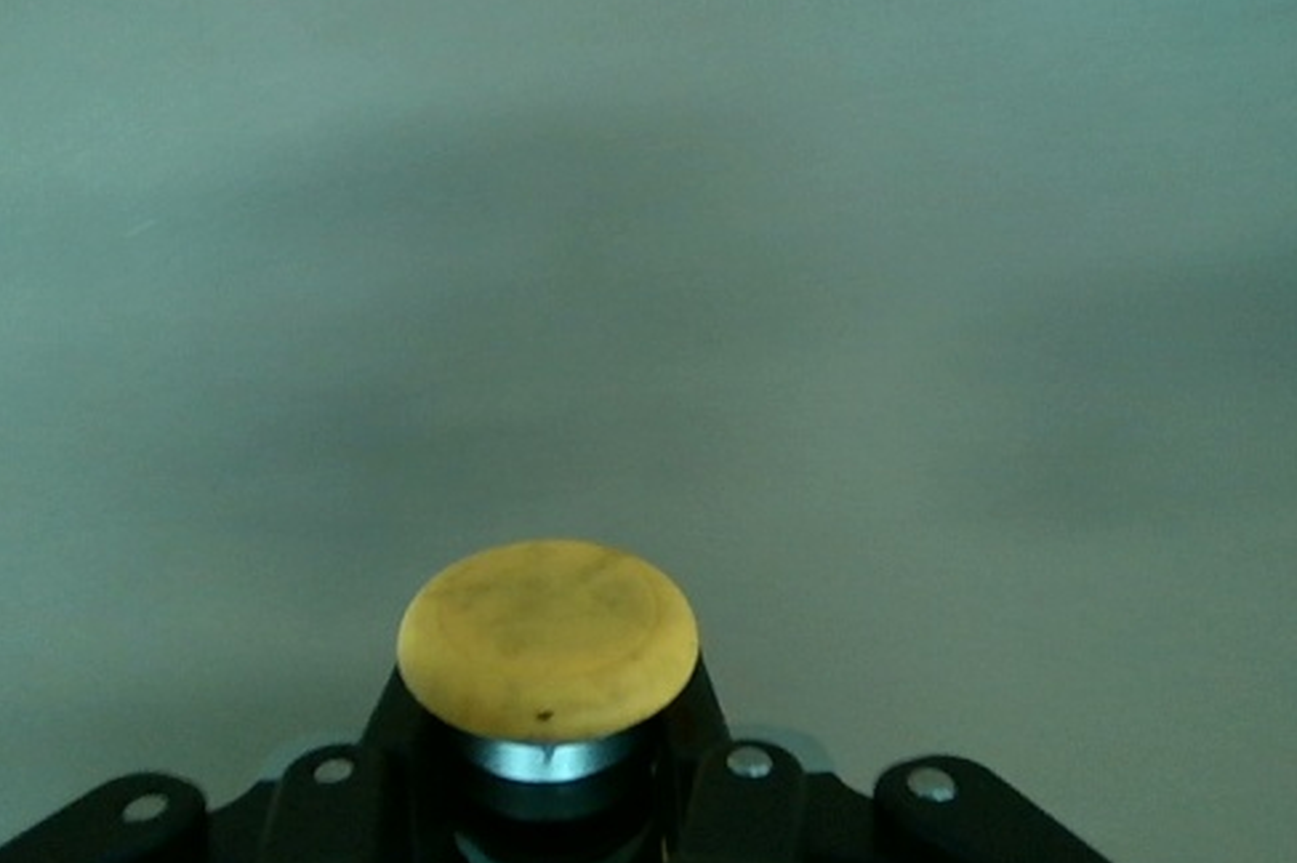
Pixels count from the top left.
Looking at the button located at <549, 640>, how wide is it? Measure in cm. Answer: 4.0 cm
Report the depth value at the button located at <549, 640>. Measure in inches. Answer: 5.2 in
